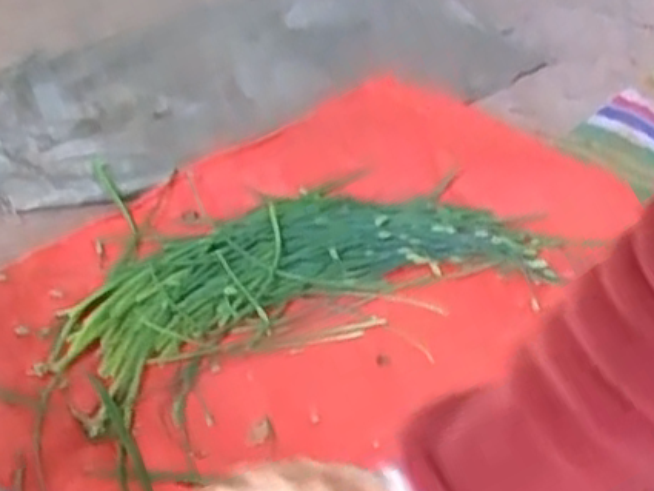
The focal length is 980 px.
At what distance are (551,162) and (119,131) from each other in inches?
21.16

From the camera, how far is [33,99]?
1226 mm

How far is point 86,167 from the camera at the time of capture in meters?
1.141

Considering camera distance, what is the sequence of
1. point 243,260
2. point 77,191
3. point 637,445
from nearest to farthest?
point 637,445
point 243,260
point 77,191

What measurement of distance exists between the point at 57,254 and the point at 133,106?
27.8cm

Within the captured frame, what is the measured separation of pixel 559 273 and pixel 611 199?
10.68 inches

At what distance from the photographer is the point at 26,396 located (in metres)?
0.925

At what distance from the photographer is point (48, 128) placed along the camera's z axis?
1200 mm

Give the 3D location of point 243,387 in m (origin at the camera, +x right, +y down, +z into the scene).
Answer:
(-0.079, 0.135, 0.926)

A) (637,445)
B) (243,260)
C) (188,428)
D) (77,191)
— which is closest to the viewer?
(637,445)

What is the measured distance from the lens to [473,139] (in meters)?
1.230

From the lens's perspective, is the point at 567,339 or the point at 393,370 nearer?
the point at 567,339

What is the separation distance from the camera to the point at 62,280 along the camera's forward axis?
1.032 metres

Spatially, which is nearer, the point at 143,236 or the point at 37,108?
the point at 143,236

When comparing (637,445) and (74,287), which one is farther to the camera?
(74,287)

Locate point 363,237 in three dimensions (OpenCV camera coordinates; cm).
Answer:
(3.9, -0.8, 105.1)

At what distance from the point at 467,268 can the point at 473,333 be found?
7.9 cm

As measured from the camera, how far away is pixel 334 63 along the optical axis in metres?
1.382

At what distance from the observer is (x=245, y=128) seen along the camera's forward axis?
127.3cm

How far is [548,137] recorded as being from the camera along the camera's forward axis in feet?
4.074

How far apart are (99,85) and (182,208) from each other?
258 mm

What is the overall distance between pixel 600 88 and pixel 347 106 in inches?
14.88

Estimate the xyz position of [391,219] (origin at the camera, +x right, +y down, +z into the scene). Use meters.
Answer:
(0.070, -0.028, 1.070)
